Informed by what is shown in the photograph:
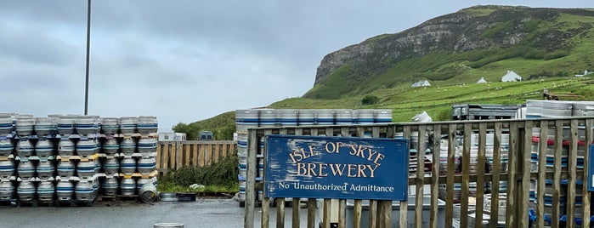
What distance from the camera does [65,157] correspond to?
1592 cm

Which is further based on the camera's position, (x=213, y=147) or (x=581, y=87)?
(x=581, y=87)

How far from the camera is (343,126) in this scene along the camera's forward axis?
7.58 meters

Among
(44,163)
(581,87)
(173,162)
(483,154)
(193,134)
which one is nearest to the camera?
(483,154)

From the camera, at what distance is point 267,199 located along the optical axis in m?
7.58

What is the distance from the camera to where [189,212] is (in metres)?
15.4

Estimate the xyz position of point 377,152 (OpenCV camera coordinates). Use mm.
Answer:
(948, 454, 7605)

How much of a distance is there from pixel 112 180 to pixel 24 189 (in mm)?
2111

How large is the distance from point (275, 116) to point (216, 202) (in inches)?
121

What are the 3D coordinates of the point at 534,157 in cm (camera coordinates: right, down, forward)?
(343, 63, 937)

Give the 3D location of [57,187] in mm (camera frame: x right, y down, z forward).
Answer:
(-5897, 1809, 15945)

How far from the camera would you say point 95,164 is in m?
16.3

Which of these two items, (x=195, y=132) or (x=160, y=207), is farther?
(x=195, y=132)

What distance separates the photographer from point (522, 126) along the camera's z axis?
8.09 metres

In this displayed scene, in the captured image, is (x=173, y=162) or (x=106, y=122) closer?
(x=106, y=122)

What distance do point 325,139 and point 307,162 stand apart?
1.15 ft

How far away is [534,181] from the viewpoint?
9.45 metres

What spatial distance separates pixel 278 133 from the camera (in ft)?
25.0

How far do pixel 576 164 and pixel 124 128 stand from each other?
11.4m

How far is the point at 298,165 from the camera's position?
7.52 metres

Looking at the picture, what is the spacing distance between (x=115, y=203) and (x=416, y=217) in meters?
10.8

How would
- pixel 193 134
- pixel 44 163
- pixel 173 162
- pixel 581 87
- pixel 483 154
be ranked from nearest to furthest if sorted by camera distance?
pixel 483 154 → pixel 44 163 → pixel 173 162 → pixel 193 134 → pixel 581 87

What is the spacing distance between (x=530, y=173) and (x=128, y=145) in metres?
11.1
